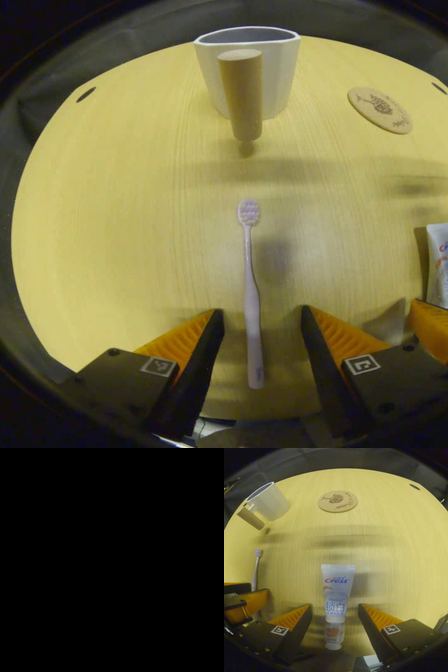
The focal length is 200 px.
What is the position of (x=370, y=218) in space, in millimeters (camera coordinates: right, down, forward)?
(120, -5, 131)

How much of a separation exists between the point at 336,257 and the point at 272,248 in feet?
0.170

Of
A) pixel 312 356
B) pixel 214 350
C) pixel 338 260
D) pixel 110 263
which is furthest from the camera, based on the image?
pixel 110 263

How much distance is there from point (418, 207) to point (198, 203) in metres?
0.211

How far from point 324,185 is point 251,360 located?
174 mm

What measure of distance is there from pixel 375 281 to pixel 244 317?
11.4cm

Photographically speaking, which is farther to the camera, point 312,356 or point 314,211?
point 314,211

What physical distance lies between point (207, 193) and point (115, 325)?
0.569 ft

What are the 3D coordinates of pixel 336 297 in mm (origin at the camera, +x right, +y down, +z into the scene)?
(86, 66, 125)

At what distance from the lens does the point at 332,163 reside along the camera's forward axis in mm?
146

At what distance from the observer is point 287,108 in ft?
0.544

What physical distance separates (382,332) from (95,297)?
28.1 centimetres

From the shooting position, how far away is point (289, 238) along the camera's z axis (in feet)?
0.463

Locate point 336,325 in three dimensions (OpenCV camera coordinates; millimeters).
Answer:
(69, 75, 95)

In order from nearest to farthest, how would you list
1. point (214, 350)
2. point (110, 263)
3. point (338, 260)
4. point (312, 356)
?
point (312, 356), point (214, 350), point (338, 260), point (110, 263)

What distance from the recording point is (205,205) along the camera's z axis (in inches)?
6.19

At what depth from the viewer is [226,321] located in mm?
137

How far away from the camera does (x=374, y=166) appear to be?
138 mm

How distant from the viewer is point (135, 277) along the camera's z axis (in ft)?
0.512

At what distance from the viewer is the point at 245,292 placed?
0.136 metres

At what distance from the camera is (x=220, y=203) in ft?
0.510

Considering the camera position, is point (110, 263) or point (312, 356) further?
point (110, 263)

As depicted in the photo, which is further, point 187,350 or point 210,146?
point 210,146
